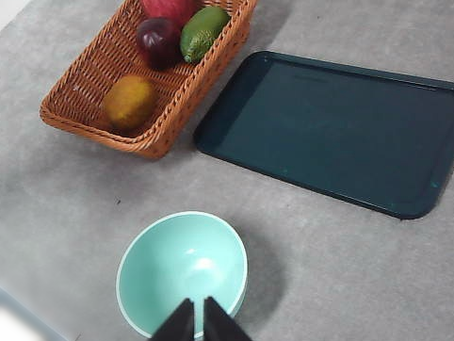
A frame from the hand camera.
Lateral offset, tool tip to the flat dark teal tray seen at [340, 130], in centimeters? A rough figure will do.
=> Best guess: 15 centimeters to the right.
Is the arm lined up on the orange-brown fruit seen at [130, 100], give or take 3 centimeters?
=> No
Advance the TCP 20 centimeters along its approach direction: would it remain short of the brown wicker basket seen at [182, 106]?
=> Yes
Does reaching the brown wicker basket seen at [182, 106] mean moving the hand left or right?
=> Left, I think.
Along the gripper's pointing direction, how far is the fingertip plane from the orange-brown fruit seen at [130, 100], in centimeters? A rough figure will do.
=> I'd say 41 centimeters.
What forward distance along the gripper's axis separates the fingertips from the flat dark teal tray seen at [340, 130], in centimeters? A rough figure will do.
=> 34 centimeters from the fingertips.
